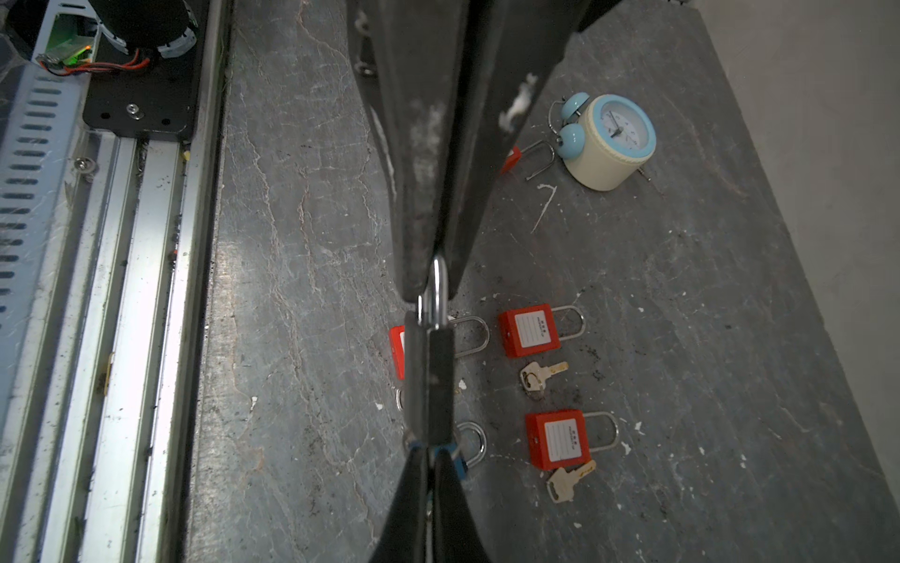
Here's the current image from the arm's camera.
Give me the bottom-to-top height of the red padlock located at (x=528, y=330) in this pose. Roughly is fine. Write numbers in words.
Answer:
Two centimetres.
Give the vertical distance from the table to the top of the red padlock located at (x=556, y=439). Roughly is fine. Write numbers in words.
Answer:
Two centimetres.
